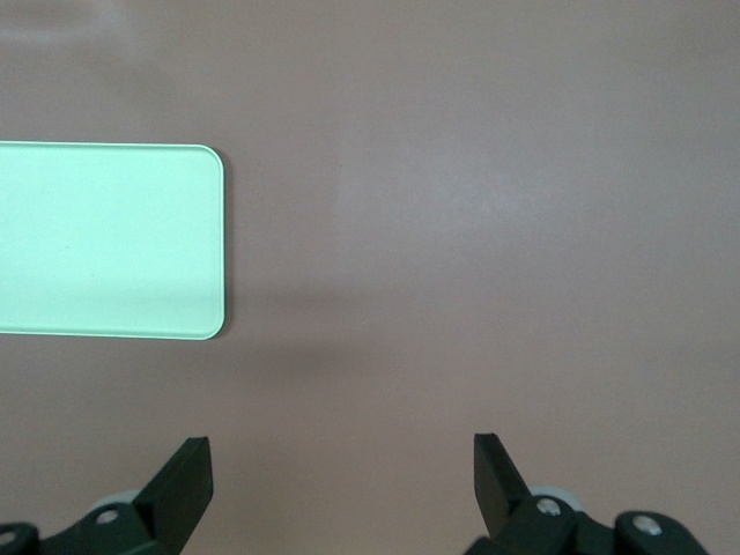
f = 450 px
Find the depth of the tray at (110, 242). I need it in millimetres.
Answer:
619 mm
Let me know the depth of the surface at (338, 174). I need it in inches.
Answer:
23.6 in
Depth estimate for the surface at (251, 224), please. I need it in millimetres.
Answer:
612 mm
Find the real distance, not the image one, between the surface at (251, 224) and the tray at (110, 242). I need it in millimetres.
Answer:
202 mm
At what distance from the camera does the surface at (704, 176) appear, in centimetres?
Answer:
58.1 cm
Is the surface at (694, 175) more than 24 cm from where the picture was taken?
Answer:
yes
